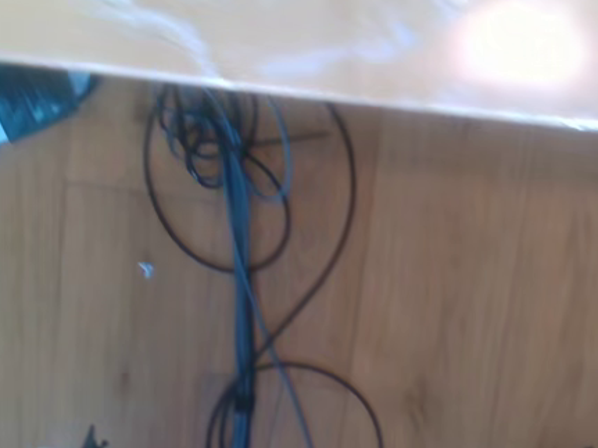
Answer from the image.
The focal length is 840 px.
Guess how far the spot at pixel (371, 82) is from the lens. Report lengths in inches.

Depth: 12.9 inches.

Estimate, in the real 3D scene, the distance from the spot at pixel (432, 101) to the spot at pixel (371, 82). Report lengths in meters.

About 0.025 meters.

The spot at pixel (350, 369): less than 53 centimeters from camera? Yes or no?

no

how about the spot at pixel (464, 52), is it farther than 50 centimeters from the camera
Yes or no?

no

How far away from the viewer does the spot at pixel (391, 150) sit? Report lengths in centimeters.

Approximately 64.7 centimeters.

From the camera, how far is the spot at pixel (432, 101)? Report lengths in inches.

Its depth is about 12.8 inches.

